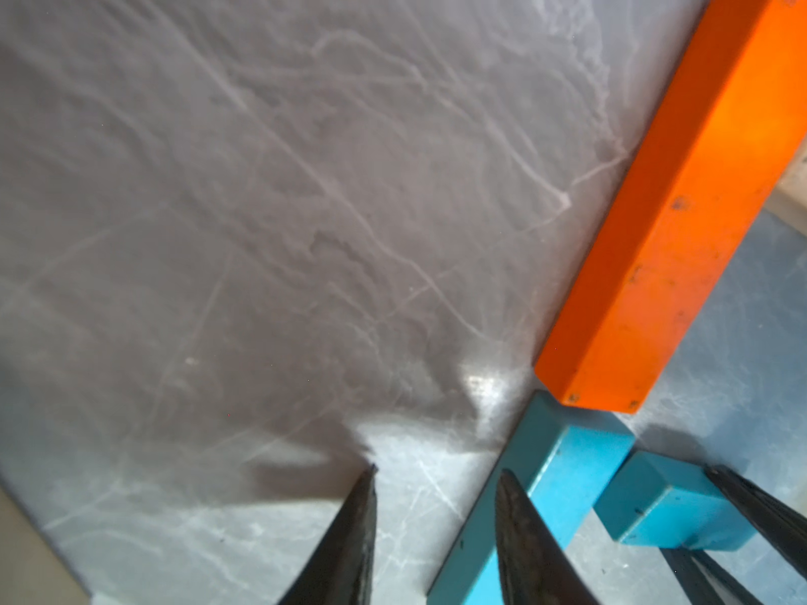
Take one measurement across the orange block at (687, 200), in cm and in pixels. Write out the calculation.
Physical size ≈ 3.1 cm
Edges: (630, 168), (745, 233)
Apparent size = √((745 - 630)² + (233 - 168)²) = 132 px
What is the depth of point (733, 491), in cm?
12.7
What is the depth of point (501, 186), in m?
0.074
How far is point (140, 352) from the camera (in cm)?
6.6
